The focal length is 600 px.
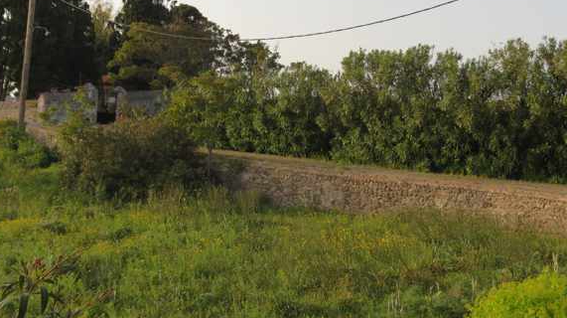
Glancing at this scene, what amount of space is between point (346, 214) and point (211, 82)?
5.13 metres

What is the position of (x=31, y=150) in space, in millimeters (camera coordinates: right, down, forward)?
(-7751, -261, 18388)

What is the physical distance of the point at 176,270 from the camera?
7587 mm

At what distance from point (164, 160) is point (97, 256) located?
5615mm

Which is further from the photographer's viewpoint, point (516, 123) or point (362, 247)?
point (516, 123)

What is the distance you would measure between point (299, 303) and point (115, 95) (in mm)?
23734

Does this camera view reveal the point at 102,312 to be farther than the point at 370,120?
No

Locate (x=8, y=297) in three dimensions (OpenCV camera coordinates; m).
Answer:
(-1.21, 0.61, 2.65)

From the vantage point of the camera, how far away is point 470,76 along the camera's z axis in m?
12.5

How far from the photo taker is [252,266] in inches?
302

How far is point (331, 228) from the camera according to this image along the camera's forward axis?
982 cm

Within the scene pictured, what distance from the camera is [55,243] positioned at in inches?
359

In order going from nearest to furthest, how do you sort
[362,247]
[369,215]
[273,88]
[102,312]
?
[102,312], [362,247], [369,215], [273,88]

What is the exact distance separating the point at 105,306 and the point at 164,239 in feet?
9.07

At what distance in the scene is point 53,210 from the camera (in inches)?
473

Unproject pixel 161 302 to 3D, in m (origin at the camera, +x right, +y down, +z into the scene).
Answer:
(-1.34, 1.57, 6.57)

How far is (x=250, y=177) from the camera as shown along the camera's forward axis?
529 inches

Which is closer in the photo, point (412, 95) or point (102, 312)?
point (102, 312)

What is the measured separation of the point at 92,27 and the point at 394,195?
107 ft

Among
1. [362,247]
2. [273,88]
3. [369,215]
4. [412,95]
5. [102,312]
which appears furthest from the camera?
[273,88]

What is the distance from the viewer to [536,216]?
376 inches

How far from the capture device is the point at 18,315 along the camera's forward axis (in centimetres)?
226

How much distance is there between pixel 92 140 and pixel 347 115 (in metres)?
6.14
